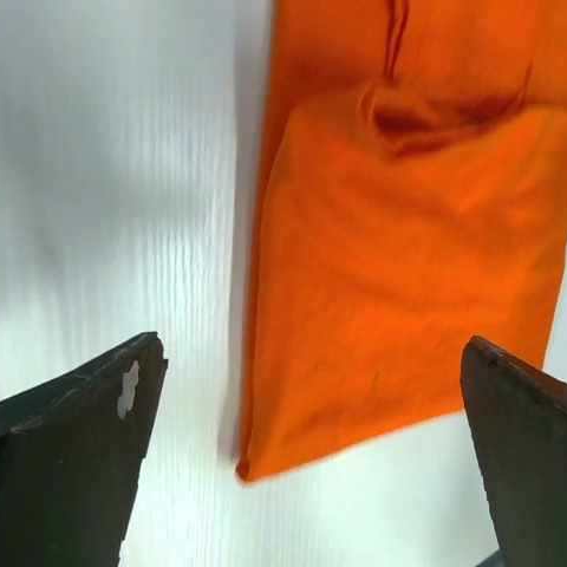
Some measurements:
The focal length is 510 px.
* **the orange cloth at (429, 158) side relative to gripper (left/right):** right
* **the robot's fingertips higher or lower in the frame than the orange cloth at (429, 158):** lower
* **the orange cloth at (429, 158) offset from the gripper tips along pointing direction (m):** 0.12
